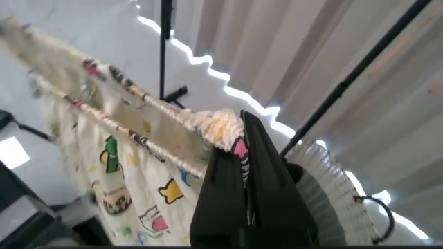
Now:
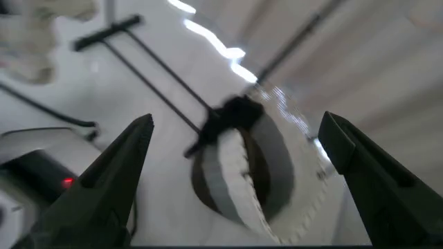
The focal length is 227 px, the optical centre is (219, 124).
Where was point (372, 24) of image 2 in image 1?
[408, 76]
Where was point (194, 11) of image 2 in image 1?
[229, 78]
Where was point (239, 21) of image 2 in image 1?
[273, 83]
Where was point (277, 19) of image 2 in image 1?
[309, 78]
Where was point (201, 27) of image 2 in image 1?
[240, 91]
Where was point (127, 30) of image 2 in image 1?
[175, 100]
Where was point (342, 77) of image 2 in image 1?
[386, 127]
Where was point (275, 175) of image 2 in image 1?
[325, 238]
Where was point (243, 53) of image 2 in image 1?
[281, 110]
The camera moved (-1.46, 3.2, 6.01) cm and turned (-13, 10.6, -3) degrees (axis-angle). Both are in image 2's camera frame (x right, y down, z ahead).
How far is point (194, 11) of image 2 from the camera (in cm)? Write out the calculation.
Match in image 1: (229, 78)
Lens distortion: small
Corrected for the turn = (229, 78) rotated by (13, -10.6, 3) degrees = (190, 19)
Disparity in y = 19 - 11 = 8 px, too small to triangulate
Estimated depth ≈ 139.6 cm
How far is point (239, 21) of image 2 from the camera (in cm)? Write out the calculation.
Match in image 1: (273, 83)
Lens distortion: small
Corrected for the turn = (273, 83) rotated by (13, -10.6, 3) degrees = (236, 30)
Disparity in y = 30 - 21 = 9 px, too small to triangulate
Estimated depth ≈ 126.5 cm
